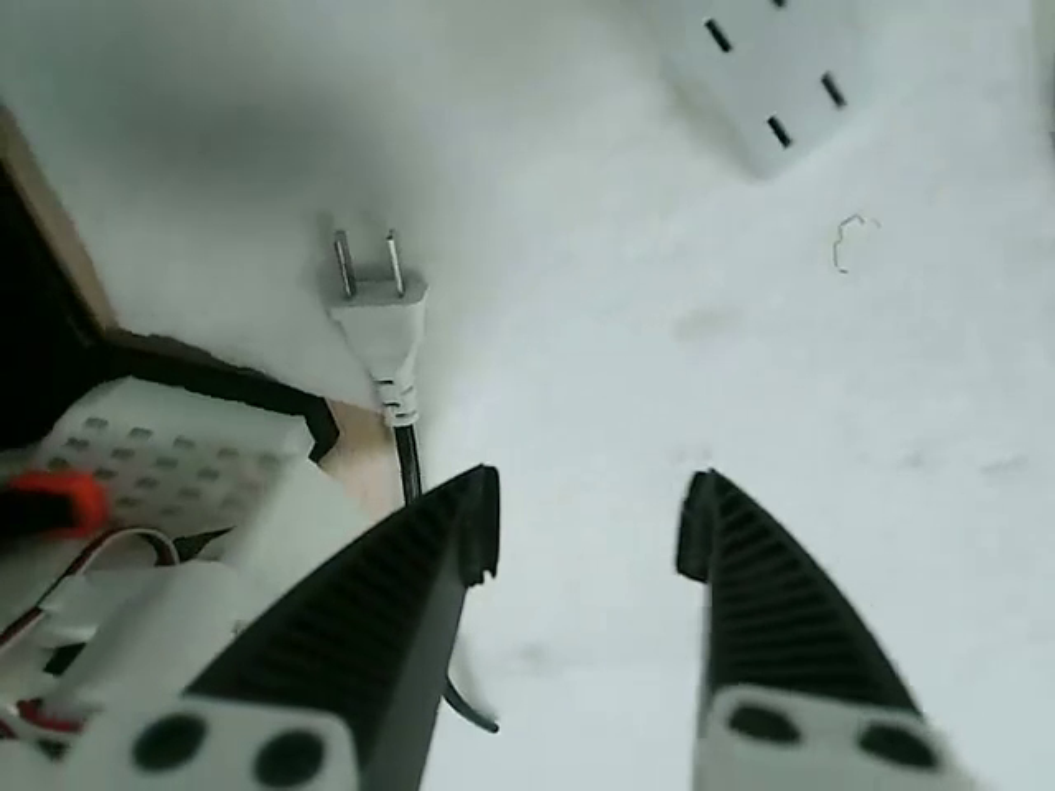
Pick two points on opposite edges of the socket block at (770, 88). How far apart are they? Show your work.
Real span ~ 4.6 cm
Endpoints: (671, 88), (866, 88)
Span in pixels = 866 - 671 = 195 px
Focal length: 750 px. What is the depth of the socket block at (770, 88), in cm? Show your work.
Depth = focal length * real span / span in pixels = 750 * 4.6 / 195 = 17.7 cm
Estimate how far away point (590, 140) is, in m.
0.18
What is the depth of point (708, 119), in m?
0.17
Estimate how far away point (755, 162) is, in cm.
18.0
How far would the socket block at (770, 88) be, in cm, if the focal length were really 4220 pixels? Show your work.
Depth = focal length * real span / span in pixels = 4220 * 4.6 / 195 = 99.5 cm
